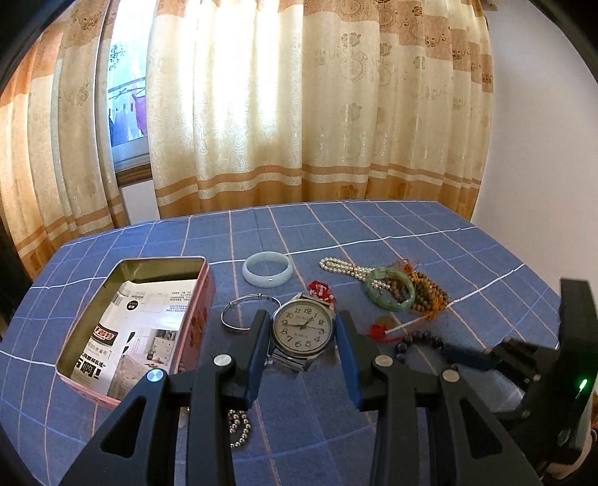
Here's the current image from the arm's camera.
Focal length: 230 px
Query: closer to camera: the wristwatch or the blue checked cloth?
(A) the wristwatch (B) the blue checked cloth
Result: (A)
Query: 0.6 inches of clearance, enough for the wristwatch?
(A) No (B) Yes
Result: (A)
